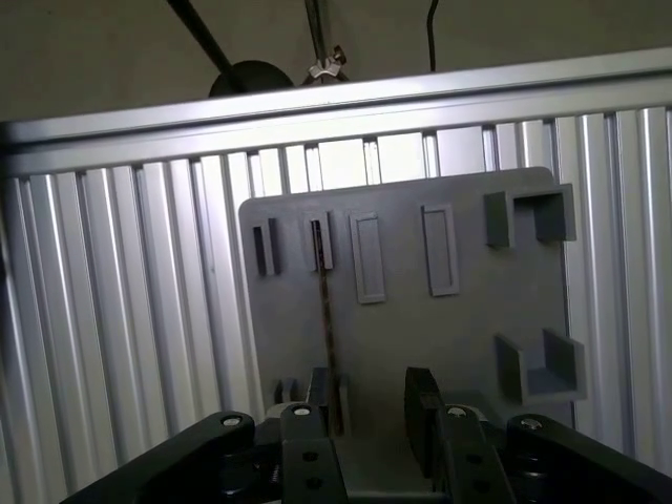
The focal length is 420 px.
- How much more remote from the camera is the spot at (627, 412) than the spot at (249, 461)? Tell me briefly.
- It's 179mm farther away.
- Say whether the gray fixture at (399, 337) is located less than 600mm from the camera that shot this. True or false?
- true
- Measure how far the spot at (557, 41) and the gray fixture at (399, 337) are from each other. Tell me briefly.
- About 1073mm, straight-line.
